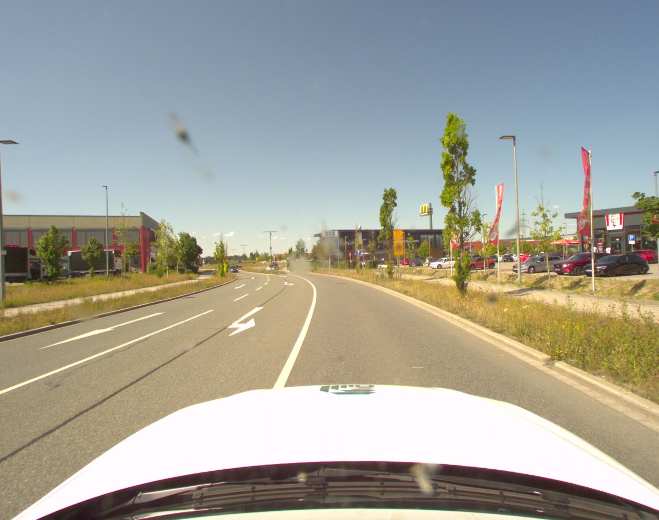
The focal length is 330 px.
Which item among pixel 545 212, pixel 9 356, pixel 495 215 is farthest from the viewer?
pixel 495 215

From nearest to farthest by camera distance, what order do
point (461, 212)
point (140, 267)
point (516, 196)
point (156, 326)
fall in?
point (156, 326)
point (461, 212)
point (516, 196)
point (140, 267)

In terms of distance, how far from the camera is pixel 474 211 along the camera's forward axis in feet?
37.1

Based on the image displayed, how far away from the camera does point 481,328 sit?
6919mm

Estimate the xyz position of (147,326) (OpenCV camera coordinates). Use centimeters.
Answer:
(-481, 176, 913)

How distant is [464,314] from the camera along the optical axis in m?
8.49

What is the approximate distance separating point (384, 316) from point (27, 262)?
33.6 m

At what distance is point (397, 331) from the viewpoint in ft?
23.8

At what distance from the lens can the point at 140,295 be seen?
19329 mm

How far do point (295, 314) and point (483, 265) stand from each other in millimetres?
34529

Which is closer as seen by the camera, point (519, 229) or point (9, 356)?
point (9, 356)

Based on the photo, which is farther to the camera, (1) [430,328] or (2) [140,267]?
(2) [140,267]

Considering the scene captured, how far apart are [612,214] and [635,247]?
5058mm

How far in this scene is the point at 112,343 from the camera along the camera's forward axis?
7.09 meters

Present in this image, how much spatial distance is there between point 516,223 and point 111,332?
1640 centimetres

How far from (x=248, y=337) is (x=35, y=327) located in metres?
7.05

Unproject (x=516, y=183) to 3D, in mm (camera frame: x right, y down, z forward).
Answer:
(8945, -3610, 15582)

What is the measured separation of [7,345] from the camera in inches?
311

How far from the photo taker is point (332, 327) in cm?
781

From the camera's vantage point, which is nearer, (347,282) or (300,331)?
(300,331)

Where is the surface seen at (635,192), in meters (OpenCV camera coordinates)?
(12.02, -2.60, 12.63)

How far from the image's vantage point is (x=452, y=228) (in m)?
11.6

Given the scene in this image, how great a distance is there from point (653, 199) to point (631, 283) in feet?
24.5
